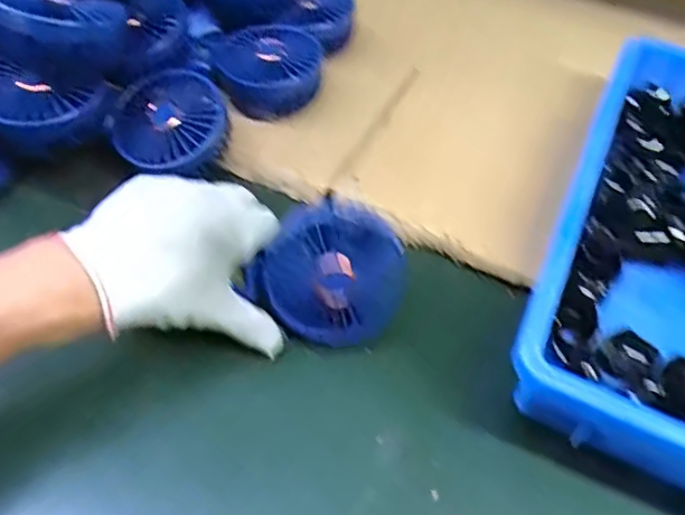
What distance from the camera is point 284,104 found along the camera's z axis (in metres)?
0.515

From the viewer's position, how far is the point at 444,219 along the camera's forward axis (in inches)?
20.20

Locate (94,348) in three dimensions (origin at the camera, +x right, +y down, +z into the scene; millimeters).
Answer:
(-166, 61, 426)

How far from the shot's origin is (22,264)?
0.335m

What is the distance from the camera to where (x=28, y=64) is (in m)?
0.452

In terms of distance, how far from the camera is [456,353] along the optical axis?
447 millimetres

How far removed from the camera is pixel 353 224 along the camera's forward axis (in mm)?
381

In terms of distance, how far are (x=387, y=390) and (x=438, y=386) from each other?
0.118 feet

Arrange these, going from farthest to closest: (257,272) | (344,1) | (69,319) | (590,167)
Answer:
(344,1) > (590,167) > (257,272) > (69,319)

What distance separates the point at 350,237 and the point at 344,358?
104 millimetres

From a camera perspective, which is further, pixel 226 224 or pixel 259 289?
pixel 259 289

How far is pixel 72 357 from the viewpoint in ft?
1.370

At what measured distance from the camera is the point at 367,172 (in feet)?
1.706

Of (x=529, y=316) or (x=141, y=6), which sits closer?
(x=529, y=316)

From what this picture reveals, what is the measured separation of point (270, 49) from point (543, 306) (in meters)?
0.308

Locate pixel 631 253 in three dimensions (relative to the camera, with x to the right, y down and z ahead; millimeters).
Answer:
(208, -3, 458)

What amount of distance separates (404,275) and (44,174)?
0.296 m

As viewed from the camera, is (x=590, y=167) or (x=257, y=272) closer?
(x=257, y=272)

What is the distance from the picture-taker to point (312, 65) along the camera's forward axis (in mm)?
529

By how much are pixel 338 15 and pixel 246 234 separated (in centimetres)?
29.7

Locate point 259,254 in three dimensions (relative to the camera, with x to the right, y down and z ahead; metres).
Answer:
(-0.051, -0.002, 0.389)

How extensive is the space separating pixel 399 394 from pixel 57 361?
0.757ft

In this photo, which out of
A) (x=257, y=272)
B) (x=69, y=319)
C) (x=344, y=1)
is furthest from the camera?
(x=344, y=1)
